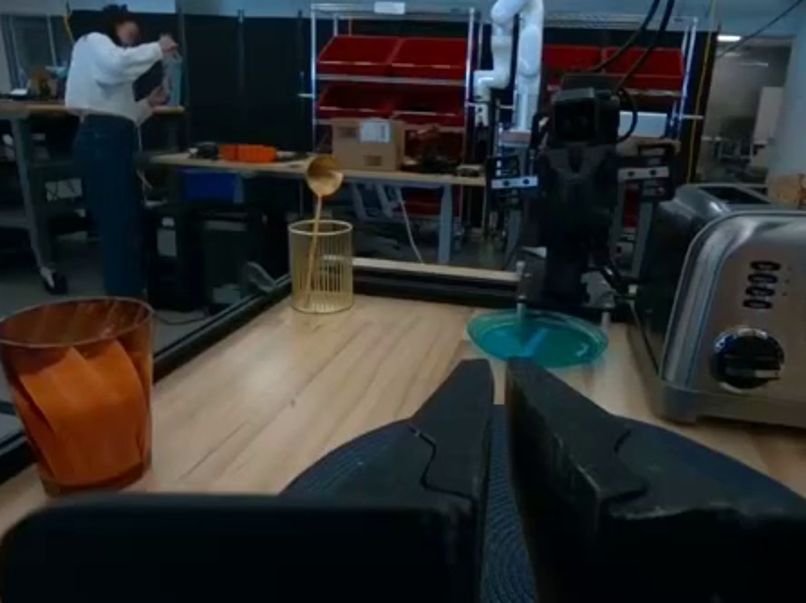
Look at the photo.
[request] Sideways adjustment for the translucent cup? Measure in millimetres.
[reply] 239mm left
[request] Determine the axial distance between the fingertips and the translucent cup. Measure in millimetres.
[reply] 212mm
